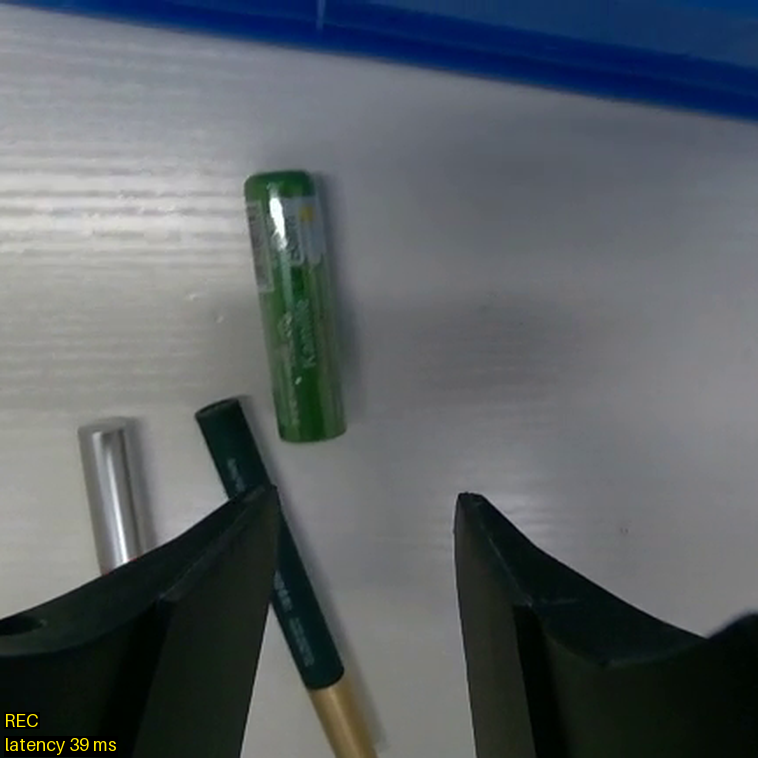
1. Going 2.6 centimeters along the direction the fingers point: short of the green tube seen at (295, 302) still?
Yes
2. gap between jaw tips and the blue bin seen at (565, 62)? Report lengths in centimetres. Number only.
11.5
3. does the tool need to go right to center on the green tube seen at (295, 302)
No
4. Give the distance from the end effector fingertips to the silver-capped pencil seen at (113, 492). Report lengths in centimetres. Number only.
7.7
